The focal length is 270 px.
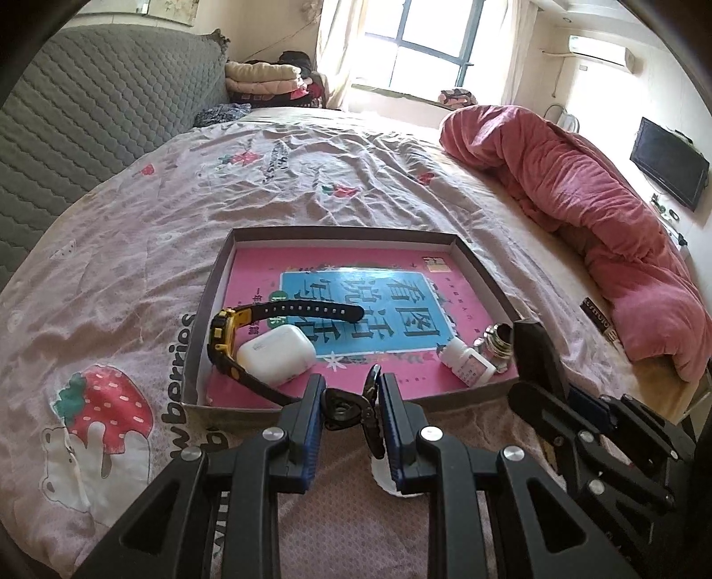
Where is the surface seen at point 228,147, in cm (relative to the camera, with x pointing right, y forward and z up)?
(-33.1, 57.2, 43.5)

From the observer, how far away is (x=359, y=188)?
477mm

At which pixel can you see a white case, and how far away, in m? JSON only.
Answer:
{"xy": [278, 354], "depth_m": 0.197}

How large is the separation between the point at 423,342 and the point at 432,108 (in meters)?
3.063

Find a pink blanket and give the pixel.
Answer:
(578, 191)

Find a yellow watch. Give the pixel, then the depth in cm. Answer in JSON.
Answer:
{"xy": [227, 332], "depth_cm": 18.5}

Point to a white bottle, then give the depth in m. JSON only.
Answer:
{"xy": [467, 365], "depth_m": 0.208}

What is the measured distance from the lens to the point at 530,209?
63.3 cm

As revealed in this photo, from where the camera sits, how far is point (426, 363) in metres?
0.235

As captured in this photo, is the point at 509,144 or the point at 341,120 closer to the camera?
the point at 509,144

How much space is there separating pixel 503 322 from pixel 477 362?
0.097 meters

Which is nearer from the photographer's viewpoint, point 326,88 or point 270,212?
point 270,212

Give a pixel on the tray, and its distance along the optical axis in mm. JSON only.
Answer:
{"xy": [209, 303], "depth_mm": 224}

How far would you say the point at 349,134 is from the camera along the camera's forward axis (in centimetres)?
71.5

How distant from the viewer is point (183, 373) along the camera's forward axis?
6.31 inches

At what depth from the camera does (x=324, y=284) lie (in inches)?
11.36

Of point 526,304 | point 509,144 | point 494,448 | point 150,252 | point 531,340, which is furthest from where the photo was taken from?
point 509,144

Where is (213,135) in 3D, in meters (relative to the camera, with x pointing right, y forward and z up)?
(-0.435, 0.634, 0.546)

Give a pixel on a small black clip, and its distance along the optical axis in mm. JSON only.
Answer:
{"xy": [351, 407], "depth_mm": 112}

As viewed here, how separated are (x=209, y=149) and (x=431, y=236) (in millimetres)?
618

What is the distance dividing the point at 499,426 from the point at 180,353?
294mm

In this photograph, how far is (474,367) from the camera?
0.672 feet

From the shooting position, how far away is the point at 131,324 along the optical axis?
0.677ft
